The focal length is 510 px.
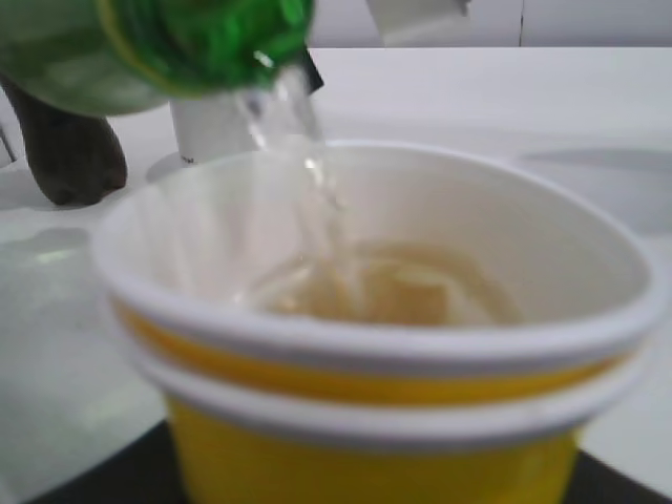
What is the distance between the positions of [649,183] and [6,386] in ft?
1.216

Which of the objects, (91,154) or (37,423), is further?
(91,154)

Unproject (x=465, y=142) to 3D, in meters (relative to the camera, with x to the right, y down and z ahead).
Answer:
(0.102, -0.073, 0.408)

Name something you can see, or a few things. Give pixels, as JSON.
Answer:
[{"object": "cup", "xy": [368, 442]}]

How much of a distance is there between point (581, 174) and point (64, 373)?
322 millimetres

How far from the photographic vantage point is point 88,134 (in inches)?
13.78

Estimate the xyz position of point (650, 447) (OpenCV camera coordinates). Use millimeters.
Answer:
(108, 73, 178)

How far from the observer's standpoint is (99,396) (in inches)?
8.47

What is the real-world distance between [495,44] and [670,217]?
0.427 m

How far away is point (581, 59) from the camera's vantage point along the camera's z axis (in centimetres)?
55.3

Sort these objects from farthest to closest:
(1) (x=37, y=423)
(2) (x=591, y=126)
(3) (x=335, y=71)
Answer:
(3) (x=335, y=71) → (2) (x=591, y=126) → (1) (x=37, y=423)

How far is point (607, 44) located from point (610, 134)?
0.955 feet

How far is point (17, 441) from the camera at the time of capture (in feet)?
0.659

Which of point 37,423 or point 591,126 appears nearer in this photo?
point 37,423

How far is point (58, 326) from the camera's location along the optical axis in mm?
257

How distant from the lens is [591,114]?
429 mm

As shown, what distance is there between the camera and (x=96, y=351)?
9.40 inches

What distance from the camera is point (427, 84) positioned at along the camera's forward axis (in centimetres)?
53.0
